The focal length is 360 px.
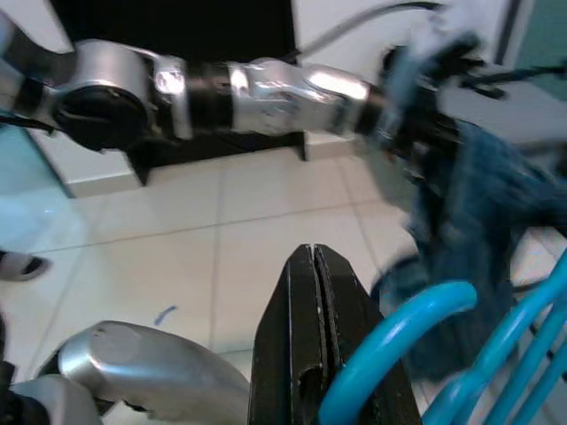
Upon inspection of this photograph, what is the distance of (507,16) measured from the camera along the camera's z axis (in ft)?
4.251

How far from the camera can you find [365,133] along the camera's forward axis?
32.1 cm

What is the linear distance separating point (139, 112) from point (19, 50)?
87mm

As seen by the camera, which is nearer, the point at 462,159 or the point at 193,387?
the point at 462,159

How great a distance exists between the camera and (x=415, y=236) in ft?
1.169

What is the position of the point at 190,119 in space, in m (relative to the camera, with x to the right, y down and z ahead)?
(-0.073, -0.070, 0.290)

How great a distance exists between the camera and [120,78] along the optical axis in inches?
10.26

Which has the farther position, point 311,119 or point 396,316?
point 311,119

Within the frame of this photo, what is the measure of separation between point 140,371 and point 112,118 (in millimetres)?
269

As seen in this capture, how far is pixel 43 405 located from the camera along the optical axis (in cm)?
30.6

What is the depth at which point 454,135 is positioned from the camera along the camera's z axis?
0.296 m

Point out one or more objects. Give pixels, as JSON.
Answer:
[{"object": "blue hanger", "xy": [396, 336]}]

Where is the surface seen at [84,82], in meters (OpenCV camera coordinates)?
(-0.139, -0.088, 0.253)

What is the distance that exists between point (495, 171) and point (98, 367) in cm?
41.2

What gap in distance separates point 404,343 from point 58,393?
1.186 ft

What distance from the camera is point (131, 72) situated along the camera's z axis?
268 mm

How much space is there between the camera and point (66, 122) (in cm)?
26.5
